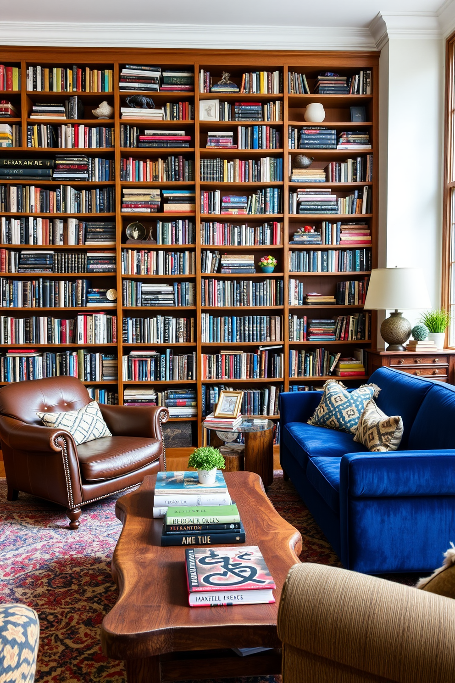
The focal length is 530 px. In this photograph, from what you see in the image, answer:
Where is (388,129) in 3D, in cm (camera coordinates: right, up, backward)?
(131, 172, -434)

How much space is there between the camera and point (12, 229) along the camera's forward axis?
14.6 feet

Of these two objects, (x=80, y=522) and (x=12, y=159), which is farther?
(x=12, y=159)

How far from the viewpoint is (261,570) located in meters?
1.56

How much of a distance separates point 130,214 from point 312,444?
2.51m

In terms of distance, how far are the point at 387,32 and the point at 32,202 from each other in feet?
10.4

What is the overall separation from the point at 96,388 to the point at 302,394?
1.88 metres

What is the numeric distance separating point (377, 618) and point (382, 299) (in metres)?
3.24

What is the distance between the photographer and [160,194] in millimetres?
4582

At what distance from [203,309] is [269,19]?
7.81 ft

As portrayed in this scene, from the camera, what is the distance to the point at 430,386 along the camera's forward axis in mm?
2846

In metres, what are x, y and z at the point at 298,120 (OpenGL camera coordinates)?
(0.63, 1.96, -4.73)

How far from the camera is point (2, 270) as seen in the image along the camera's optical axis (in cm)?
447

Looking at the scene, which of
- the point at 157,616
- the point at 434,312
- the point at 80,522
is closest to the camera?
the point at 157,616

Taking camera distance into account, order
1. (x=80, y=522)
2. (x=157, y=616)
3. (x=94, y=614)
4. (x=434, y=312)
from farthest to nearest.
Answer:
(x=434, y=312), (x=80, y=522), (x=94, y=614), (x=157, y=616)

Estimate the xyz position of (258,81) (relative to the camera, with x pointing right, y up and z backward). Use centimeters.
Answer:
(26, 218, -447)

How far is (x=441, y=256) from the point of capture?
436 centimetres

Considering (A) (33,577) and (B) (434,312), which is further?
(B) (434,312)

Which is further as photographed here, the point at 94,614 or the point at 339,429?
the point at 339,429

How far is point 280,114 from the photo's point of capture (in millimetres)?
4504

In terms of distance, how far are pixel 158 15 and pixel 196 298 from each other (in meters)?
2.22

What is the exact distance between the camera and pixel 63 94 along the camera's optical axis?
4.37 m

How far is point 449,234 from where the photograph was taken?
432cm
